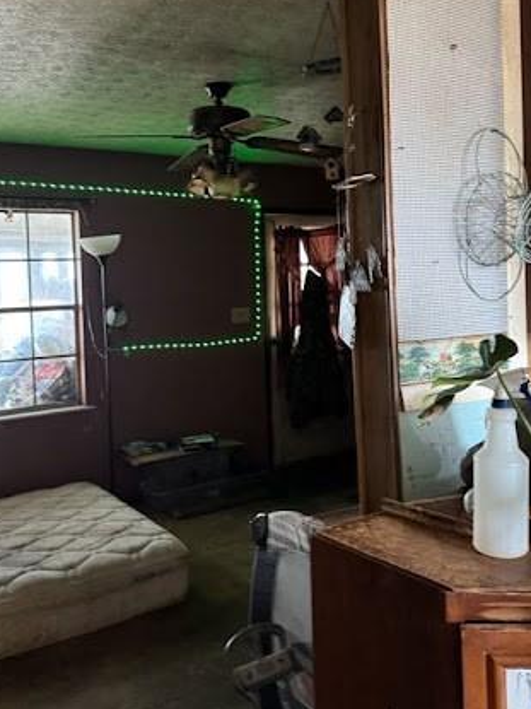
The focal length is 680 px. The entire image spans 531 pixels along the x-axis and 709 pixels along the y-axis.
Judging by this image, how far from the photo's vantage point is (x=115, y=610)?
3334mm

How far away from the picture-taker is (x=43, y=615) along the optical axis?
10.4ft

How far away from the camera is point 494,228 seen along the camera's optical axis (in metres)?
1.53

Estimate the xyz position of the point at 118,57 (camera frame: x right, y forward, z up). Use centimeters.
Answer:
(-59, 268, 120)

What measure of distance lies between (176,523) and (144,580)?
47.9 inches

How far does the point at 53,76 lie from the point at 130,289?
2056 mm

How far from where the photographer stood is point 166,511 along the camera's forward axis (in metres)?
4.77

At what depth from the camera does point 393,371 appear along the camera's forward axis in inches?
54.9

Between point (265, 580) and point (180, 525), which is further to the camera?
point (180, 525)

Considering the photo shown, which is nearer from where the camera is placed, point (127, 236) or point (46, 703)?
point (46, 703)

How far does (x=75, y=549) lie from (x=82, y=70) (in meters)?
2.24

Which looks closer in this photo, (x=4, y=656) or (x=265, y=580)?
(x=265, y=580)

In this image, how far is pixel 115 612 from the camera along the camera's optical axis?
333cm

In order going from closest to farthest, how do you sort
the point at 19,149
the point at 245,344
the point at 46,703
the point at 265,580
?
1. the point at 265,580
2. the point at 46,703
3. the point at 19,149
4. the point at 245,344

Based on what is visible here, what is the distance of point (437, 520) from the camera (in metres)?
1.14

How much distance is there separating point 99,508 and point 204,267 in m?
1.98

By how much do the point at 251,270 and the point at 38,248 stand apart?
1624 millimetres

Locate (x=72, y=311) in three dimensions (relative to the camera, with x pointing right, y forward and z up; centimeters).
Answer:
(-133, 476, 30)

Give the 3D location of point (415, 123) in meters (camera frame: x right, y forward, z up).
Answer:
(0.32, 1.40, 0.49)

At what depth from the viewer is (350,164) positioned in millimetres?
1462

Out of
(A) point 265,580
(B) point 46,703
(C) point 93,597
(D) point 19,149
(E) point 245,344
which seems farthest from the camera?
(E) point 245,344

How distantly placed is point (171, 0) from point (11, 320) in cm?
294

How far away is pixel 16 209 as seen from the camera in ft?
14.5
